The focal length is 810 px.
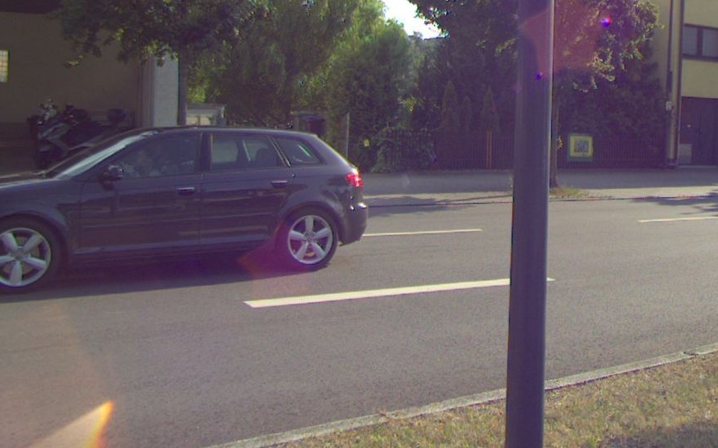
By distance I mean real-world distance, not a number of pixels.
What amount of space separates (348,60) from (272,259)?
15.6m

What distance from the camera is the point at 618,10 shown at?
18.3 meters

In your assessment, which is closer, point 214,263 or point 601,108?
point 214,263

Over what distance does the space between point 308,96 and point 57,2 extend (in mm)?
15315

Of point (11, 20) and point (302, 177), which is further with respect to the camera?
point (11, 20)

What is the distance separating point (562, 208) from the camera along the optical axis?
1363 cm

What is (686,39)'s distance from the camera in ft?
79.9

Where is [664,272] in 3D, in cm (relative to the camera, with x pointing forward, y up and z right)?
(784, -48, 303)

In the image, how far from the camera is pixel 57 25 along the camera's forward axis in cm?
1379

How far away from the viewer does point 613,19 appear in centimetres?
1746

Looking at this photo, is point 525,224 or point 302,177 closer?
point 302,177

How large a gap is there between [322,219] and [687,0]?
20.0 meters

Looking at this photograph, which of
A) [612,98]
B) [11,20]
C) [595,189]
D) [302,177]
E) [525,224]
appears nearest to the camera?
[302,177]

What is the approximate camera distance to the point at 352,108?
23113 mm

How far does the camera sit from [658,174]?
21.0 meters

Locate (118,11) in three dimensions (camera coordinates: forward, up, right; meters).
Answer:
(13.84, 3.41, -3.98)

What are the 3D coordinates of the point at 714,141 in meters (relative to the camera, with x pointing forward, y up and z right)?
(25.35, 2.53, 11.69)

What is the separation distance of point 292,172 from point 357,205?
781 mm

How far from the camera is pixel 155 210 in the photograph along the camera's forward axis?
765 cm

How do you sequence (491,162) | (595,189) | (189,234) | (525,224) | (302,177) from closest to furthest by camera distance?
1. (189,234)
2. (302,177)
3. (525,224)
4. (595,189)
5. (491,162)

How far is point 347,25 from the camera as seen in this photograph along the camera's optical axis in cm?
2758

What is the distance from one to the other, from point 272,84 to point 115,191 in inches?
876

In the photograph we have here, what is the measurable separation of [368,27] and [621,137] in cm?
869
